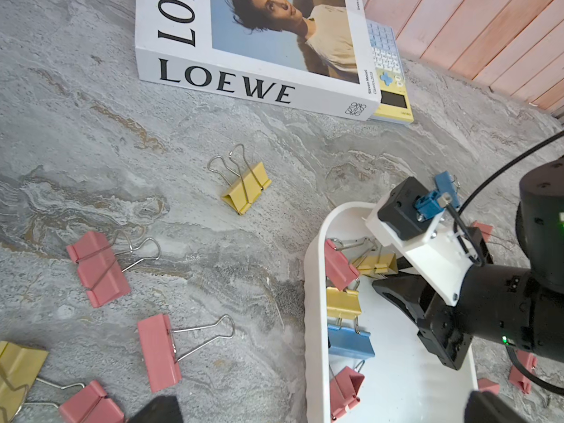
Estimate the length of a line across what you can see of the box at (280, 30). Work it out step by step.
Real size ≈ 26.1 cm
Edges: (136, 4), (371, 47)
Size in the image = √((371 − 136)² + (47 − 4)²) = 239 px
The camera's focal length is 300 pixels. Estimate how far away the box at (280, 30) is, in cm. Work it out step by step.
Distance from the camera = focal length × real size ÷ size in the image = 300 × 26.1 ÷ 239 = 32.8 cm
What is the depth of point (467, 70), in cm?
57.8
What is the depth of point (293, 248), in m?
0.32
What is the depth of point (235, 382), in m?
0.26
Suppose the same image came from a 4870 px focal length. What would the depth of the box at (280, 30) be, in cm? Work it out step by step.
Distance from the camera = focal length × real size ÷ size in the image = 4870 × 26.1 ÷ 239 = 531.8 cm
